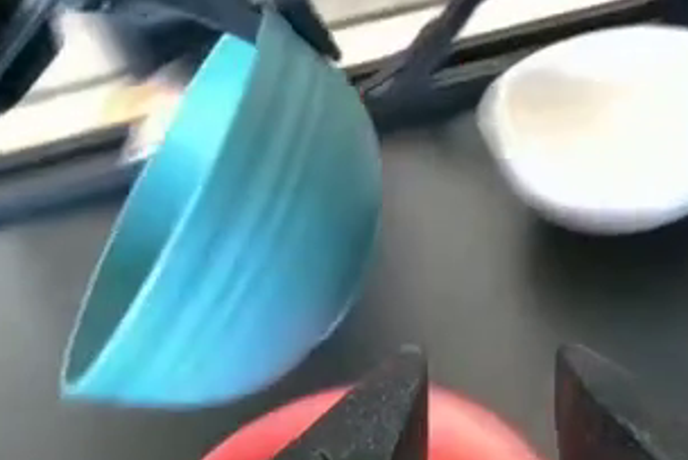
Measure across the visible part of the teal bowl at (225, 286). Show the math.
True size ≈ 12.2 cm
Edge pixels: (162, 407), (332, 67)
Size in the image = √((332 - 162)² + (407 - 67)²) = 380 px
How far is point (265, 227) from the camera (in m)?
0.21
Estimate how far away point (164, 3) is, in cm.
22.6
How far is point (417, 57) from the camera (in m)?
0.58
